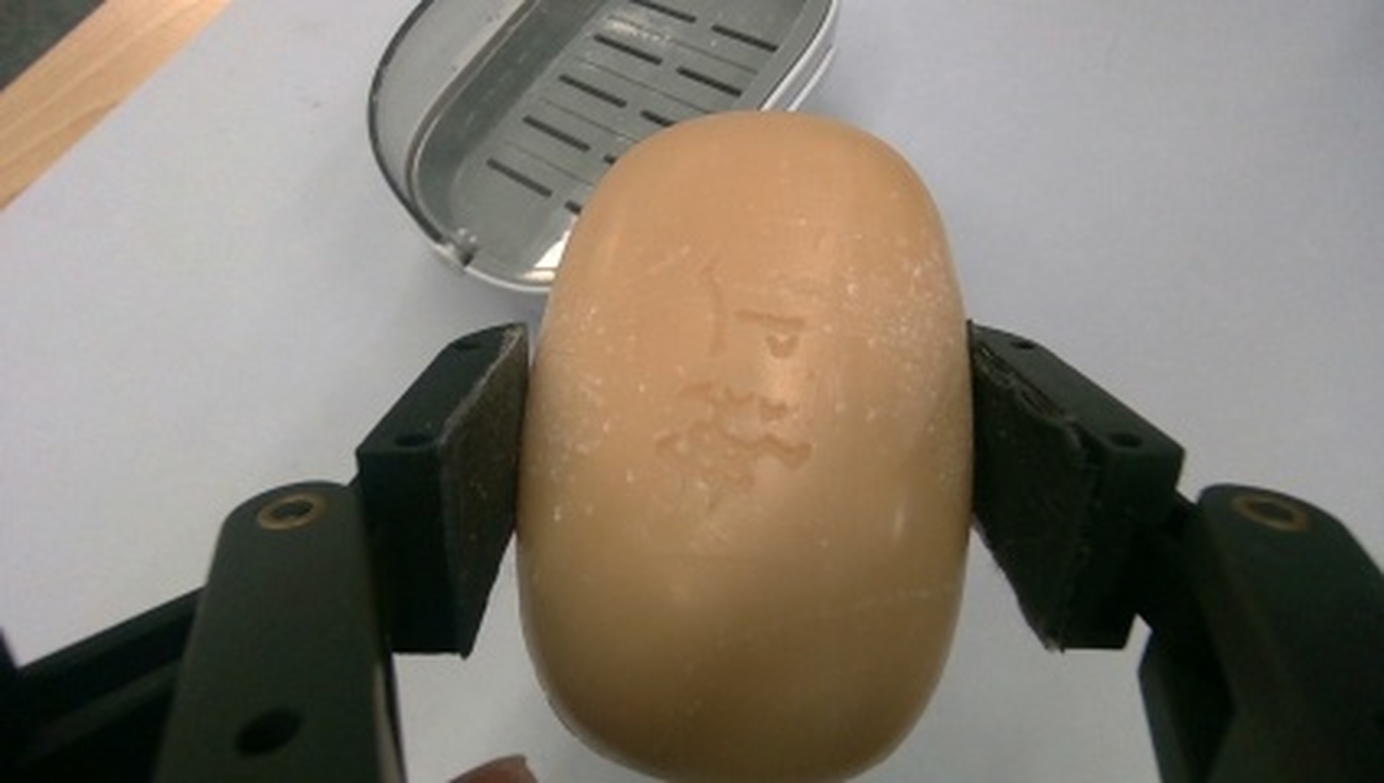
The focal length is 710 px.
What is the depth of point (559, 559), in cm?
8.3
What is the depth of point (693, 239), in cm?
8.9
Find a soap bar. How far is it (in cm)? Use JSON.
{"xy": [745, 458], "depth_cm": 7.8}
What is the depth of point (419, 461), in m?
0.072
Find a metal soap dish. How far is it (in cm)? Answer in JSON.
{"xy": [527, 86], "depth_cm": 20.1}
